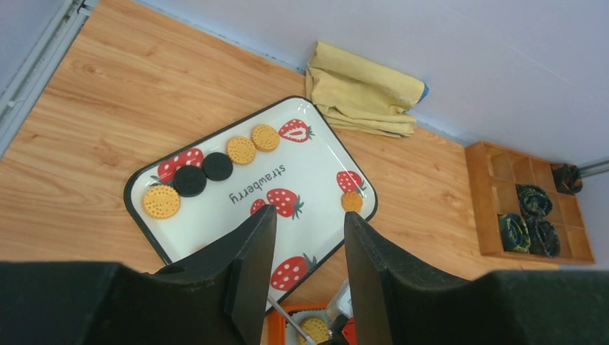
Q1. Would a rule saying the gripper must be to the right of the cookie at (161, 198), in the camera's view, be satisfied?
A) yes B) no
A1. A)

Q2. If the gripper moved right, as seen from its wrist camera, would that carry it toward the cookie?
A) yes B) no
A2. B)

